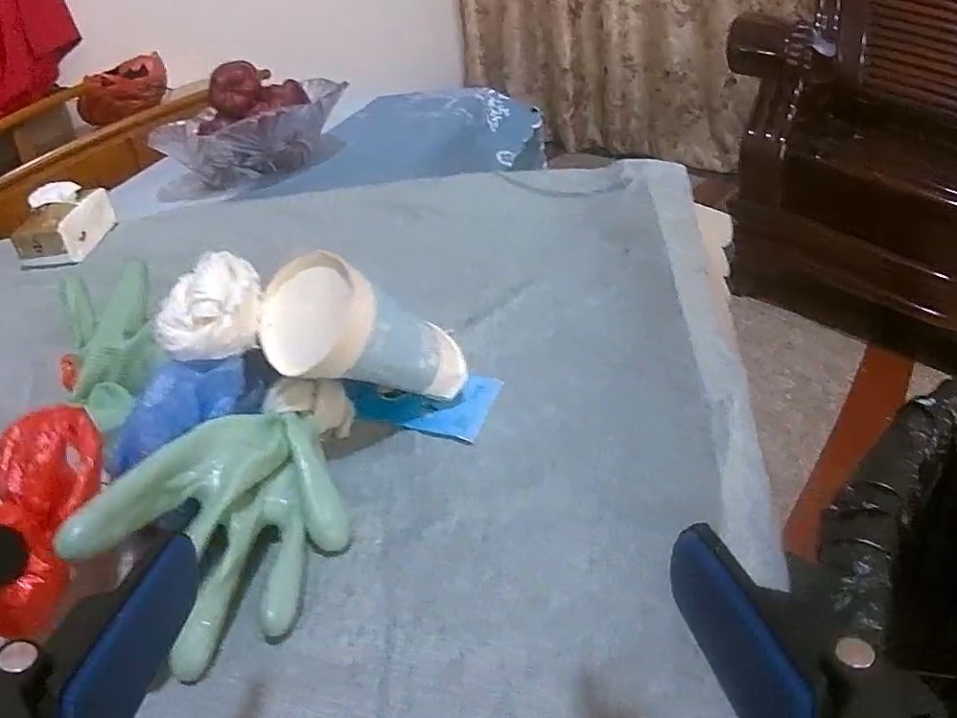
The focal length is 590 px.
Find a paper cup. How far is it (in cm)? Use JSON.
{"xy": [329, 325], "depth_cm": 22.3}
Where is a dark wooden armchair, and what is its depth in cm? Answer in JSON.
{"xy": [915, 165], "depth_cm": 90.5}
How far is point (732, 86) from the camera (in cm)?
168.7
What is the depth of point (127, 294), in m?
0.287
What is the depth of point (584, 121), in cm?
216.0
